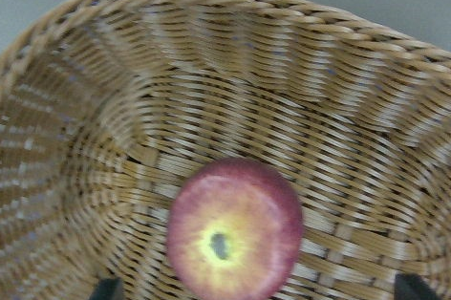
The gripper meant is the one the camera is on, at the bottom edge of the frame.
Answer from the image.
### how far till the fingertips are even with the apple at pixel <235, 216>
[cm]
6.7

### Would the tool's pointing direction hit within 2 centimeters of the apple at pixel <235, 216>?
yes

